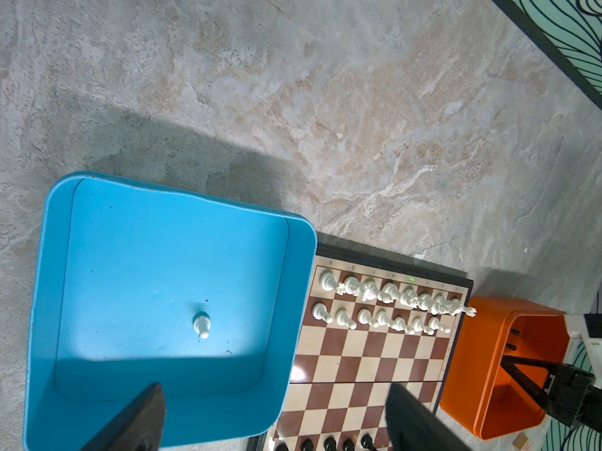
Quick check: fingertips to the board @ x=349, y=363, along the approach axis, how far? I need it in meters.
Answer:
0.161 m
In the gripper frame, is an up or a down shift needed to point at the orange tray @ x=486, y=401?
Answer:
down
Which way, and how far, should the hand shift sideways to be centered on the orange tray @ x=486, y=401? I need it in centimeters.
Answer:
right by 29.7 cm
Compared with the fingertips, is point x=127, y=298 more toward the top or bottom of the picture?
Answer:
top
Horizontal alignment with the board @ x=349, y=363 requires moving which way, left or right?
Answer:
right
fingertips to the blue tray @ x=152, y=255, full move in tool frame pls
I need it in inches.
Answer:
left by 4.0 in / down by 0.9 in / forward by 5.5 in
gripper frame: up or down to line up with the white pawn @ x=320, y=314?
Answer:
down
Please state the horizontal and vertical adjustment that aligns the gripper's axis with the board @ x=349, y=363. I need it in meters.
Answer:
right by 0.092 m / down by 0.174 m
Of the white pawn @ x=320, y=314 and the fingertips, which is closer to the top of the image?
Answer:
the white pawn @ x=320, y=314
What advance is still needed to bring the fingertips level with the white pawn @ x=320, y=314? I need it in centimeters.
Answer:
15.5 cm
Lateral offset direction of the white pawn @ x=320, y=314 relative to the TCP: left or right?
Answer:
right
